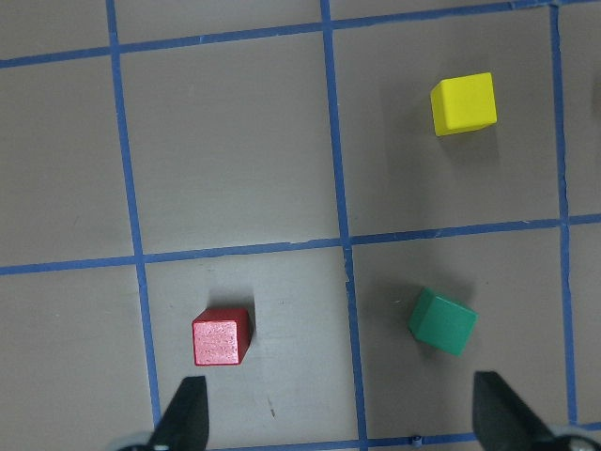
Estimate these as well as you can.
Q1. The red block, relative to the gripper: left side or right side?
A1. Left.

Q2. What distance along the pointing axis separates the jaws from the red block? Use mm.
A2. 285 mm.

